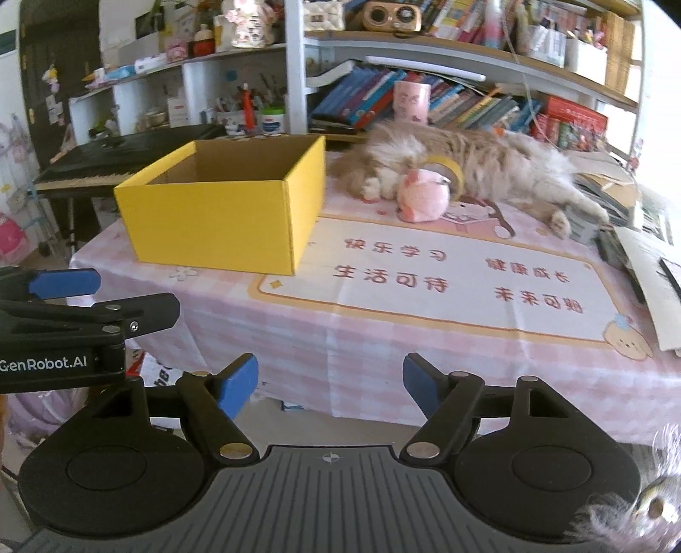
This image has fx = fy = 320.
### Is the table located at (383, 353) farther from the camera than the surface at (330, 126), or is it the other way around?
the surface at (330, 126)

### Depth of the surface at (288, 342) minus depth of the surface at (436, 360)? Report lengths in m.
0.045m

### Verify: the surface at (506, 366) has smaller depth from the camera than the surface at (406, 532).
no

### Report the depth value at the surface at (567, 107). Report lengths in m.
0.590m

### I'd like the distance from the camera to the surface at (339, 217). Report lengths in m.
0.489m

